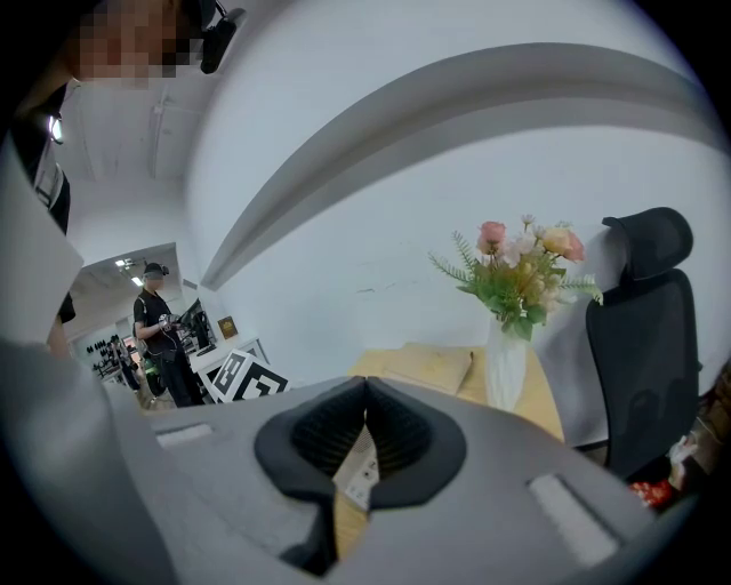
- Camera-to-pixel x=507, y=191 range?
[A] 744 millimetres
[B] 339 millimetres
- [B]
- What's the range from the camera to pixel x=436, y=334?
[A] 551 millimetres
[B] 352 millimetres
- [A]
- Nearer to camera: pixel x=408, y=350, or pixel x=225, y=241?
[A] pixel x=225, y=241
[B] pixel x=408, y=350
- [B]
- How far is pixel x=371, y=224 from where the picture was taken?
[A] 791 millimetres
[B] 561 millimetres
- [B]
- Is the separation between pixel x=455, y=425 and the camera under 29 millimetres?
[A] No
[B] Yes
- [A]
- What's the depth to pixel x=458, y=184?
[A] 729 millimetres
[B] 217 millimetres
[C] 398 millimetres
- [C]
